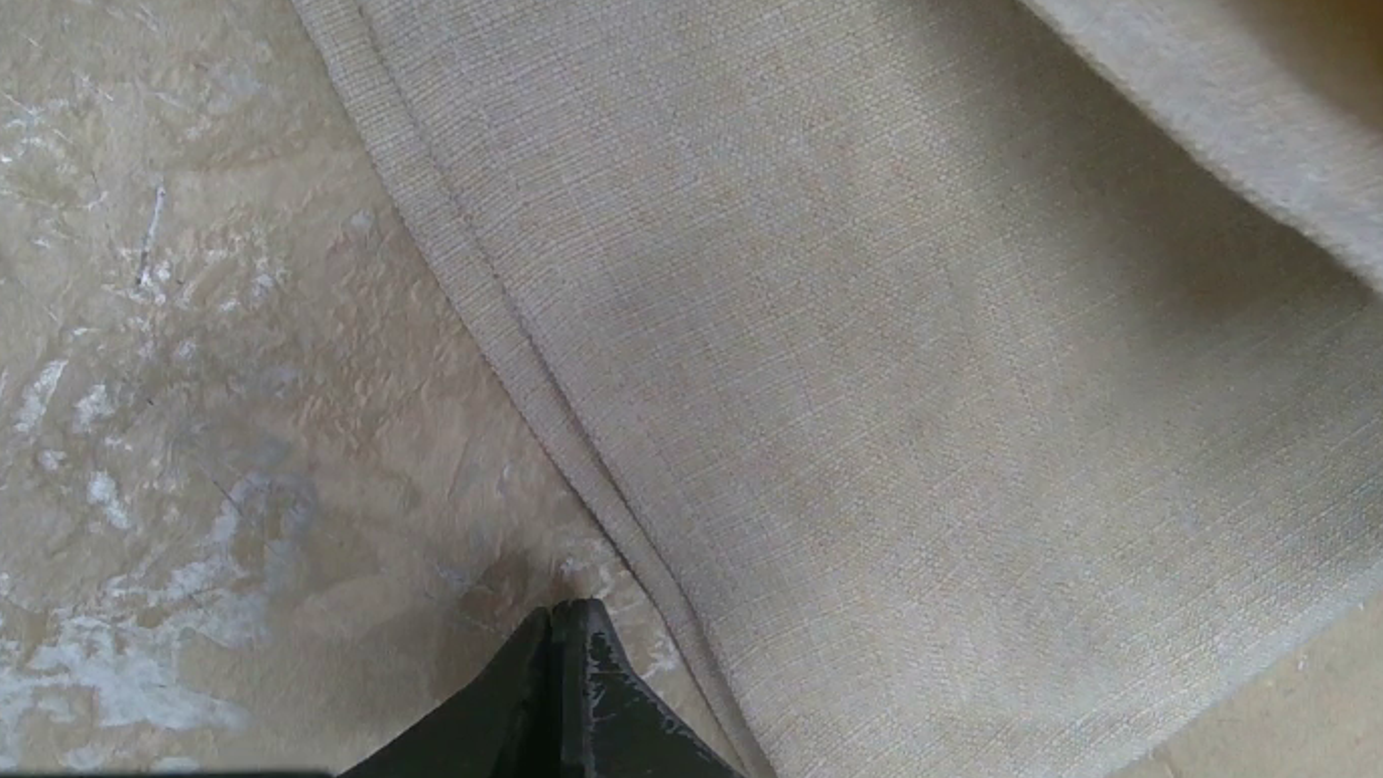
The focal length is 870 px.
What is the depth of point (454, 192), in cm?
13.1
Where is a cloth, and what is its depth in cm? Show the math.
Pixel: (992, 430)
Edge pixels: (559, 467), (1128, 103)
Size in the image = √((1128 - 559)² + (467 - 103)²) = 675 px
Physical size ≈ 12.1 cm
Distance = focal length × physical size / size in the image = 870 × 12.1 / 675 = 15.6 cm
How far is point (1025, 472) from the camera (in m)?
0.165
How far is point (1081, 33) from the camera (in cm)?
14.5
